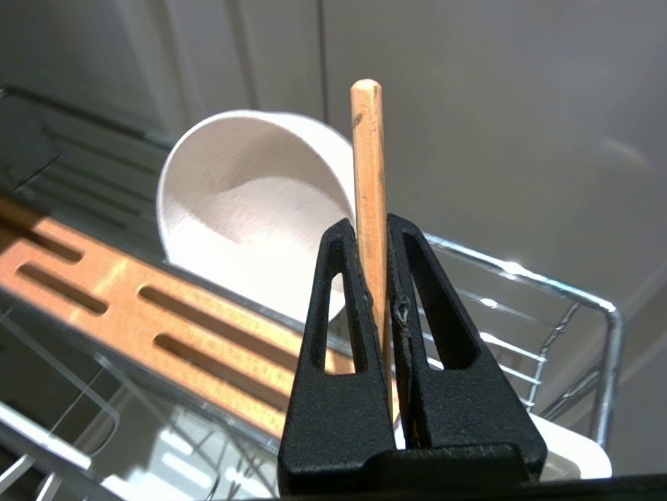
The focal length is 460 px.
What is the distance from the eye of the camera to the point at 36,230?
0.860ft

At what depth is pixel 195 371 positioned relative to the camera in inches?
7.70

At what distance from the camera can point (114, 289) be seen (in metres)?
0.23

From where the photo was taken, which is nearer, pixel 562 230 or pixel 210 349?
pixel 210 349

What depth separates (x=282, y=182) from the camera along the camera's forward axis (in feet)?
0.90

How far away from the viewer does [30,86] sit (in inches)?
14.73

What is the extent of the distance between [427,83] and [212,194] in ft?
0.52

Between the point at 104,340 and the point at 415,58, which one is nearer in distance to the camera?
the point at 104,340

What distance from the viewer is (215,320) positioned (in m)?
0.21

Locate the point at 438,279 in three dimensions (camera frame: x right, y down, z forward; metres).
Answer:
(0.023, 0.006, 0.101)

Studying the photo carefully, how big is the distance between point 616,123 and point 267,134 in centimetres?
19.9

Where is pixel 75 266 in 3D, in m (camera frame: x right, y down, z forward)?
(-0.133, 0.008, 0.241)

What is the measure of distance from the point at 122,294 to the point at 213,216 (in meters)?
0.08

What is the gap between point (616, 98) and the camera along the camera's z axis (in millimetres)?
251

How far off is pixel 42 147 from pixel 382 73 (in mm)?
289

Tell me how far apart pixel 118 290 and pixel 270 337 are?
8.3cm

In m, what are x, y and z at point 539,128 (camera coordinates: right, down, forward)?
(0.129, -0.077, 0.287)

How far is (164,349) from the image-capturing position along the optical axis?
0.673 ft

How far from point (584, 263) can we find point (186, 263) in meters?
0.29

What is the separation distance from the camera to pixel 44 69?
35.2cm

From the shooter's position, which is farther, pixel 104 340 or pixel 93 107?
pixel 93 107
